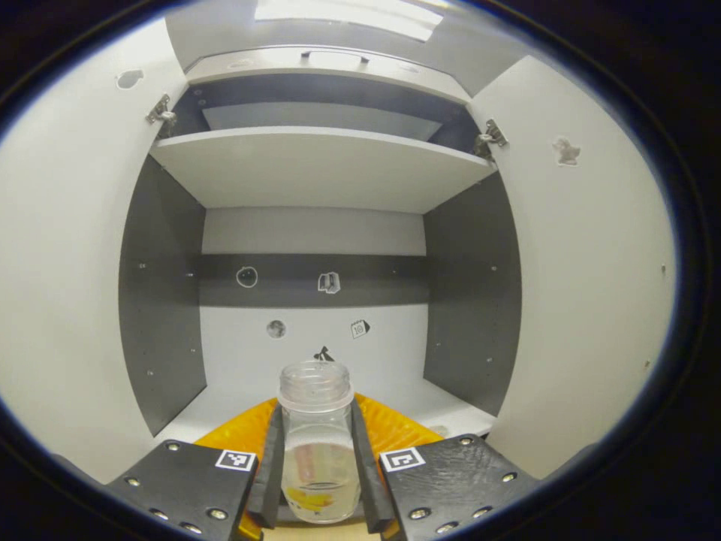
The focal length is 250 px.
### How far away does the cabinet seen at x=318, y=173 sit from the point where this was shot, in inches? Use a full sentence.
In this image, the depth of the cabinet seen at x=318, y=173 is roughly 14.1in.

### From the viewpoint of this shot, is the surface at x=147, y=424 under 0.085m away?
no

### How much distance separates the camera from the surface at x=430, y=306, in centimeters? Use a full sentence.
The surface at x=430, y=306 sits 55.3cm from the camera.

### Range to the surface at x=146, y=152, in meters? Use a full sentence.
In this image, the depth of the surface at x=146, y=152 is roughly 0.164m.

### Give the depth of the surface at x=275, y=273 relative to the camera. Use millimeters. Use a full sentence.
The surface at x=275, y=273 lies at roughly 481mm from the camera.

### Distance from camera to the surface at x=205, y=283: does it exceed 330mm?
yes

